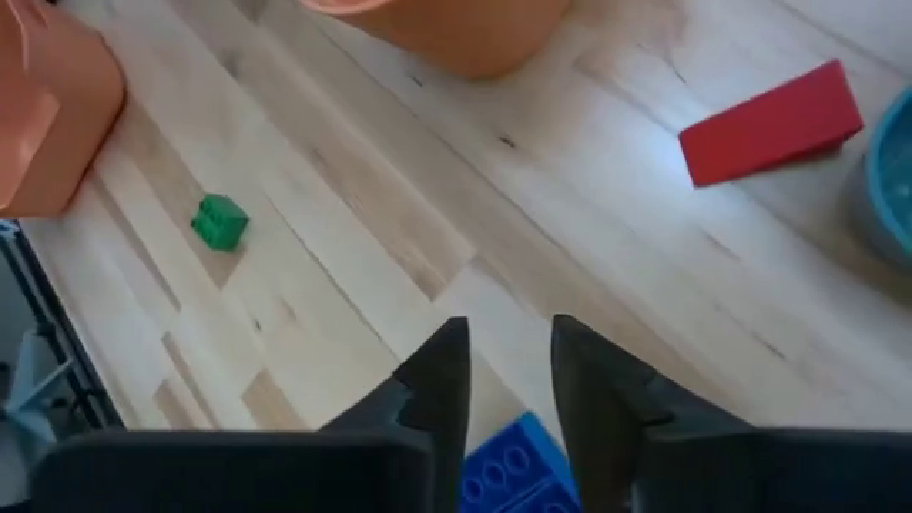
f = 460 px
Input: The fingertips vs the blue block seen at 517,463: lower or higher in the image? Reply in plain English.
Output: In the image, the fingertips appear higher than the blue block seen at 517,463.
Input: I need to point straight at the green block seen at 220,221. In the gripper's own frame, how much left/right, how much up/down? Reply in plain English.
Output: Aligning the claw with the green block seen at 220,221 in the gripper's frame takes 19.1 centimetres to the left and 3.7 centimetres down.
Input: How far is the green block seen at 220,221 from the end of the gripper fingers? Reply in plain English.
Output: The gap between the jaw tips and the green block seen at 220,221 is about 30.6 centimetres.
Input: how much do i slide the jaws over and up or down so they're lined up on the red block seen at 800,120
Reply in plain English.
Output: To point right at the red block seen at 800,120, I need to shift 12.9 centimetres to the right and 4.4 centimetres up.
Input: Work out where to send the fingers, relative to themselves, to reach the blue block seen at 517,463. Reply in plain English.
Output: The move that takes the tool tip to the blue block seen at 517,463, in its own frame, is 1.9 centimetres to the right, 12.5 centimetres down and 8.8 centimetres forward.
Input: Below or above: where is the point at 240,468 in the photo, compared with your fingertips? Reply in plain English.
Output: In the photo, the point at 240,468 is below the fingertips.
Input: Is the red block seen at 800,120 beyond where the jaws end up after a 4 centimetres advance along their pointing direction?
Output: Yes.
